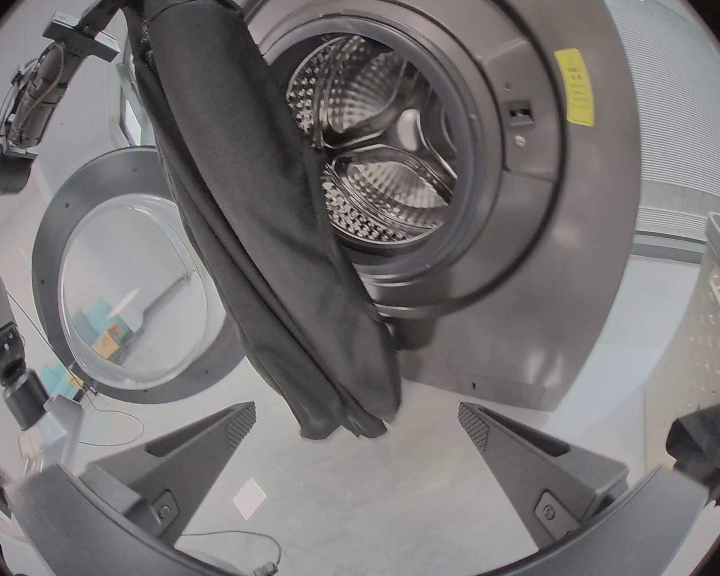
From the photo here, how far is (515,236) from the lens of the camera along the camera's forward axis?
179mm

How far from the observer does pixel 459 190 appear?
0.181 meters

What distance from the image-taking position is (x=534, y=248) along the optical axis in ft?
0.562

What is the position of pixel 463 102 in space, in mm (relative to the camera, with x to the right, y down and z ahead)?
(82, -145, 131)

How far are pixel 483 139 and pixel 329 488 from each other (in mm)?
595

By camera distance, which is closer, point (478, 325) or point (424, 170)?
point (478, 325)

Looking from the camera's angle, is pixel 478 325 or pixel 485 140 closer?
pixel 485 140

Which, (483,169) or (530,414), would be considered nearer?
(483,169)

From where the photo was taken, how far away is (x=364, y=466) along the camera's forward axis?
1.215 ft

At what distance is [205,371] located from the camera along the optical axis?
0.347 m

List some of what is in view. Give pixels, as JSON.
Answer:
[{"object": "hanging cloth", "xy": [276, 224]}]

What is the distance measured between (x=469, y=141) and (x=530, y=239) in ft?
0.338

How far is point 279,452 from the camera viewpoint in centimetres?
44.8

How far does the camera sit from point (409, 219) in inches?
21.05

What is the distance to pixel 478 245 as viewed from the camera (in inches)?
8.22

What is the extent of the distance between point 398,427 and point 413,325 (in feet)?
0.821

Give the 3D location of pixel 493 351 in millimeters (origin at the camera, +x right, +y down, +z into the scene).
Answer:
(194, 91, 284)

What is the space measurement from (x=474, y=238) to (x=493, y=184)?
0.191 feet
